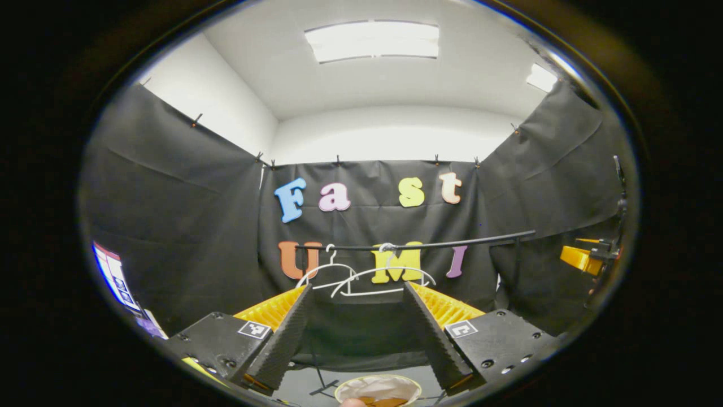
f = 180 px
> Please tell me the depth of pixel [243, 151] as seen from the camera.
roughly 110.4 centimeters
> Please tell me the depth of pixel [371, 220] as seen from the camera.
roughly 109.4 centimeters
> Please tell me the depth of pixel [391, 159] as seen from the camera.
roughly 124.7 centimeters
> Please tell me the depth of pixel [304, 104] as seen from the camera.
roughly 202.2 centimeters
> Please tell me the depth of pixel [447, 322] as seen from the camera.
roughly 8.0 centimeters
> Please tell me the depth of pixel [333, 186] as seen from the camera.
roughly 119.0 centimeters
